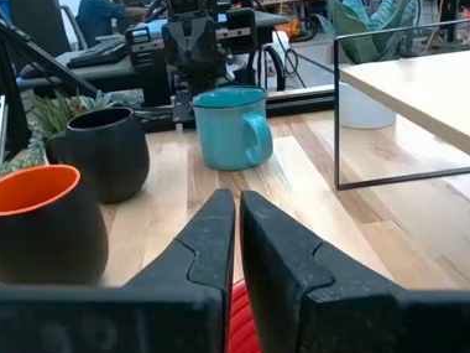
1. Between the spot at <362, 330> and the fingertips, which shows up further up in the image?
the fingertips
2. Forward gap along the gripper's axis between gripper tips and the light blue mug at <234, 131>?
approx. 411 mm
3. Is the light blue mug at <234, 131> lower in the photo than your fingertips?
no
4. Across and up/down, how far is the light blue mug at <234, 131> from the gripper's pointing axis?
38 mm to the right; 123 mm down
